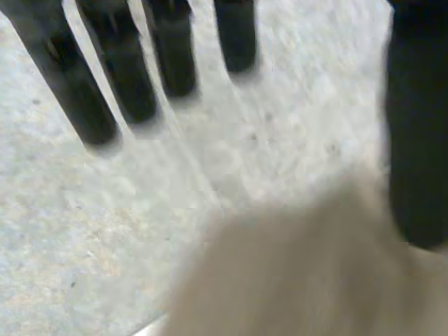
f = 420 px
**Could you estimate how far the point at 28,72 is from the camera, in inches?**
Seen from the camera, the point at 28,72 lies at a depth of 20.5 inches.

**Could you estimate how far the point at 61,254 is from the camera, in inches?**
Seen from the camera, the point at 61,254 lies at a depth of 20.7 inches.

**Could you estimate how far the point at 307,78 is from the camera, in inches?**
Seen from the camera, the point at 307,78 lies at a depth of 25.5 inches.

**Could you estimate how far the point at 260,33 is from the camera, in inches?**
Seen from the camera, the point at 260,33 lies at a depth of 24.5 inches.

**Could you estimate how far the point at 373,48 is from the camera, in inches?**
Seen from the camera, the point at 373,48 lies at a depth of 27.1 inches.

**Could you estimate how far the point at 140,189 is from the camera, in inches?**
Seen from the camera, the point at 140,189 lies at a depth of 22.0 inches.

